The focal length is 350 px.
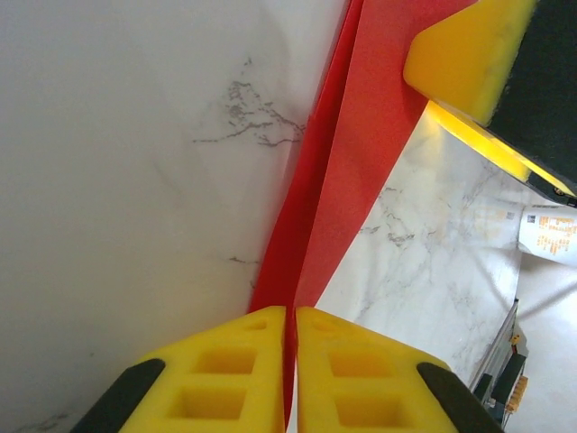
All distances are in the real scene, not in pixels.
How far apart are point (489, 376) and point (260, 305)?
1.553 feet

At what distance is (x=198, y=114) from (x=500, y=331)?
0.586 meters

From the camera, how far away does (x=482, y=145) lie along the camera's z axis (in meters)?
0.151

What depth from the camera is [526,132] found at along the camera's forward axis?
84 millimetres

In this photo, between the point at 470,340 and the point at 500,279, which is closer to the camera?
the point at 470,340

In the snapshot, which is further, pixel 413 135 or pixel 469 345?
pixel 469 345

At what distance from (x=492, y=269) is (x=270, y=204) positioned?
34.9 cm

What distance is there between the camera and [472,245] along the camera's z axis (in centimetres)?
26.9

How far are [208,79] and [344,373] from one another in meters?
0.065

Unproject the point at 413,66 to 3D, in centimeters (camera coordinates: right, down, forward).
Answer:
(4.0, -4.7, 11.0)

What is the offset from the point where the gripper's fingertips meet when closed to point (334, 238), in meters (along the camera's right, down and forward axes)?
(0.014, -0.022, 0.017)

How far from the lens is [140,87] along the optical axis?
0.060 metres

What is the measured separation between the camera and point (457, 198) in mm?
215

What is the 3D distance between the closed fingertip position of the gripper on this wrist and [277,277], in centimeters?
1.4

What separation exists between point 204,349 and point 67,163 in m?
0.041

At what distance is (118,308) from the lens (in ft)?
0.210

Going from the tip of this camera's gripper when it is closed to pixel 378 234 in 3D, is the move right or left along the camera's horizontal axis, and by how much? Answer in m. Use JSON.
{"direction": "right", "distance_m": 0.035}

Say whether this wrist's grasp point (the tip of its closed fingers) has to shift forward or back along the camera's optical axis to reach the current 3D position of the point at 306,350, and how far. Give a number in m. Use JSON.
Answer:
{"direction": "back", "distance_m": 0.028}

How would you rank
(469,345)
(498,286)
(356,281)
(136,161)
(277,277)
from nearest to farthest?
(136,161) < (277,277) < (356,281) < (469,345) < (498,286)

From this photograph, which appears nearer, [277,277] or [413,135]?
[277,277]

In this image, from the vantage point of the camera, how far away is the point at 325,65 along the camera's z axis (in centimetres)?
9.7

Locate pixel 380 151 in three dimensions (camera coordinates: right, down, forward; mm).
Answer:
(31, -21, 118)

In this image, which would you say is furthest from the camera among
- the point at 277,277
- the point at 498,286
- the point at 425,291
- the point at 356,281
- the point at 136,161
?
the point at 498,286

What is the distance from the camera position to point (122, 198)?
61mm

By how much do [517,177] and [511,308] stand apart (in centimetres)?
53.5

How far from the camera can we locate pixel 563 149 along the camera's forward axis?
81 mm

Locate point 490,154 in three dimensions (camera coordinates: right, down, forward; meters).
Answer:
(0.088, -0.026, 0.151)
